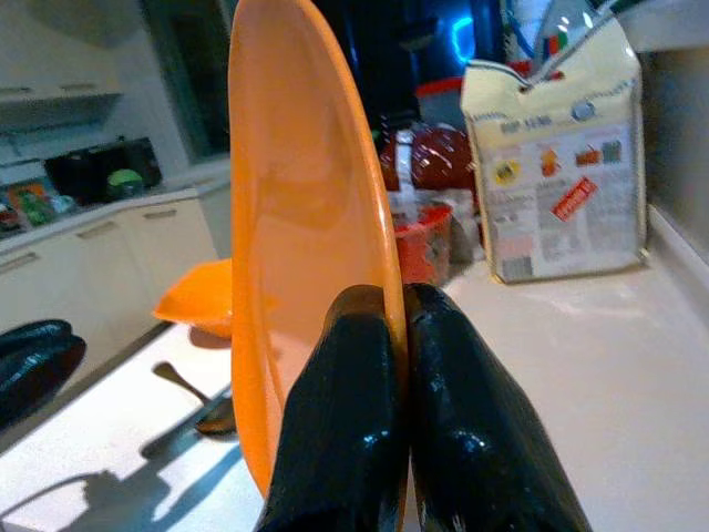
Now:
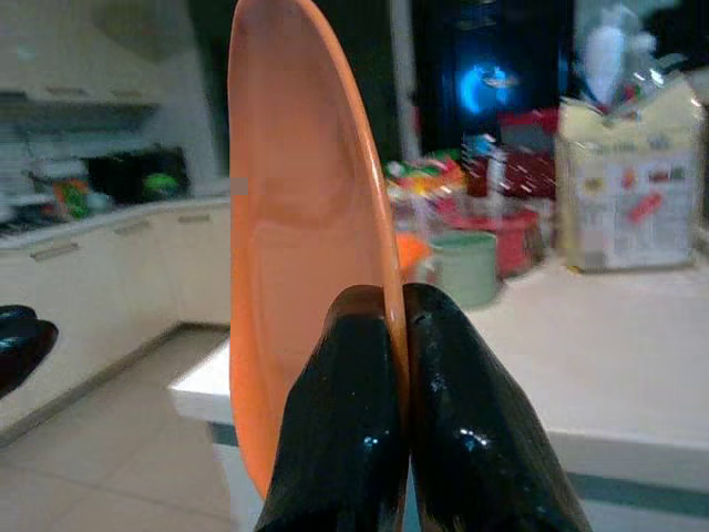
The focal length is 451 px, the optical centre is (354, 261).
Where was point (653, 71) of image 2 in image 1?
[584, 12]
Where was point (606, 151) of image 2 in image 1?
[519, 127]
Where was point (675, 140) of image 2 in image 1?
[606, 106]
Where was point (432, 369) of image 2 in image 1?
on the gripper
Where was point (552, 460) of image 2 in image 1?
on the gripper
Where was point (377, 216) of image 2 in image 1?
moved
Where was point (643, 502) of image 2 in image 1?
out of view
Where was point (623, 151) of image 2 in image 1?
[540, 126]
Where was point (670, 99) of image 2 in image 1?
[601, 49]
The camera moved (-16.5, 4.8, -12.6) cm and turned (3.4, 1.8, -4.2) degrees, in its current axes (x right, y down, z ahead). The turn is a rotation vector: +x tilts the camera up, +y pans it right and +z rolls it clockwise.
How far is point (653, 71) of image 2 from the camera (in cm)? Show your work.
Same point in image 1: (584, 12)
Lens distortion: small
Without the rotation = (584, 12) rotated by (-3.4, -1.8, 4.2) degrees = (576, 65)
Shift in x = 576 - 653 = -77 px
Pixels from centre = 576 - 354 = 222 px
Depth = (focal length · move right - pixels from centre · move ahead) / shift = (451 · (-16.5) - 222 · (-12.6)) / (-77) = (-7441.5 - (-2797.2)) / (-77) = -4644.3 / (-77) = 60.3 cm
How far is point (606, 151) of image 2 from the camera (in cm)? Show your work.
Same point in image 1: (519, 127)
Lens distortion: small
Without the rotation = (519, 127) rotated by (-3.4, -1.8, 4.2) degrees = (509, 168)
Shift in x = 509 - 606 = -97 px
Pixels from centre = 509 - 354 = 155 px
Depth = (focal length · move right - pixels from centre · move ahead) / shift = (451 · (-16.5) - 155 · (-12.6)) / (-97) = (-7441.5 - (-1953)) / (-97) = -5488.5 / (-97) = 56.6 cm
